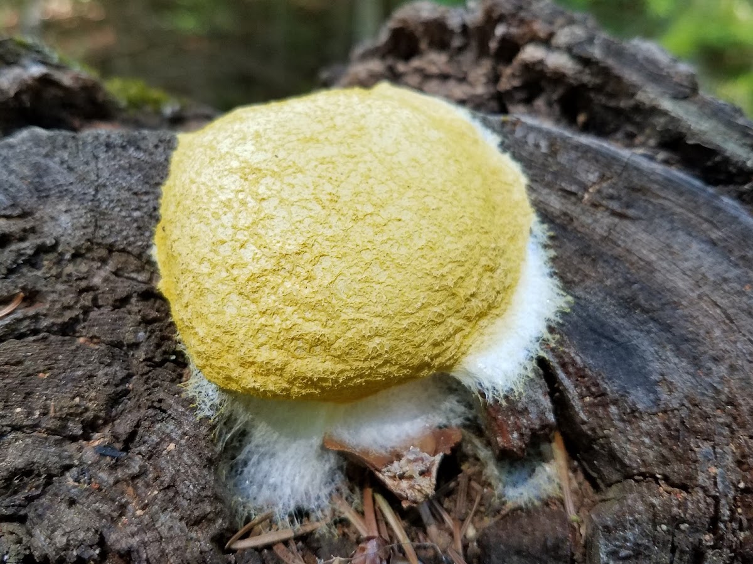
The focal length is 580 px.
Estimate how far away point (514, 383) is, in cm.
9.7
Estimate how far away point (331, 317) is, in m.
0.085
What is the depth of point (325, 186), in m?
0.089
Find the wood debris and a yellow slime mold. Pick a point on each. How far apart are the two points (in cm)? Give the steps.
Wood debris: at (406, 463), depth: about 9.4 cm
Yellow slime mold: at (339, 241), depth: about 8.6 cm
Gap across the image: about 3.7 cm
Depth gap = 9.4 - 8.6 = 0.8 cm
Distance = sqrt(gap across the image^2 + depth gap^2) = sqrt(3.7^2 + 0.8^2) = 3.8 cm
